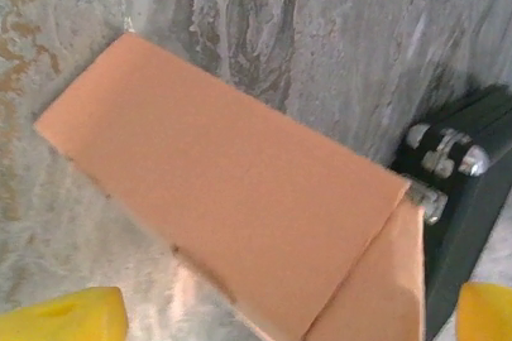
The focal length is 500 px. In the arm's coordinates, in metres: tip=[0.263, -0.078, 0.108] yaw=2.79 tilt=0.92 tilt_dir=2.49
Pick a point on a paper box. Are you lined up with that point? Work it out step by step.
Paper box: at (305, 231)
Spot straight below the gripper: (24, 116)
Error right in the picture ≈ 0.022 m
Error up in the picture ≈ -0.008 m
Picture right, in the arm's axes = (cos(yaw), sin(yaw)) = (cos(2.79), sin(2.79)) = (-0.939, 0.344)
Picture up, in the arm's axes = (-sin(yaw), cos(yaw)) = (-0.344, -0.939)
Move = error right · picture right + error up · picture up = 0.022 · (-0.939, 0.344) + (-0.008) · (-0.344, -0.939) = (-0.018, 0.015) m
New position = tip + move = (0.263, -0.078) + (-0.018, 0.015) = (0.245, -0.063) m
Distance to move = √((-0.018)² + 0.015²) = 0.023 m
Lined up (within 0.02 m)? 0.023 ≥ 0.02, so no
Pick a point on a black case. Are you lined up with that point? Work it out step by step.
Black case: at (462, 155)
Spot straight below the gripper: (24, 116)
Error right in the picture ≈ 0.249 m
Error up in the picture ≈ -0.162 m
Picture right, in the arm's axes = (cos(yaw), sin(yaw)) = (cos(2.79), sin(2.79)) = (-0.939, 0.344)
Picture up, in the arm's axes = (-sin(yaw), cos(yaw)) = (-0.344, -0.939)
Move = error right · picture right + error up · picture up = 0.249 · (-0.939, 0.344) + (-0.162) · (-0.344, -0.939) = (-0.178, 0.238) m
New position = tip + move = (0.263, -0.078) + (-0.178, 0.238) = (0.085, 0.160) m
Distance to move = √((-0.178)² + 0.238²) = 0.297 m
Lined up (within 0.02 m)? 0.297 ≥ 0.02, so no
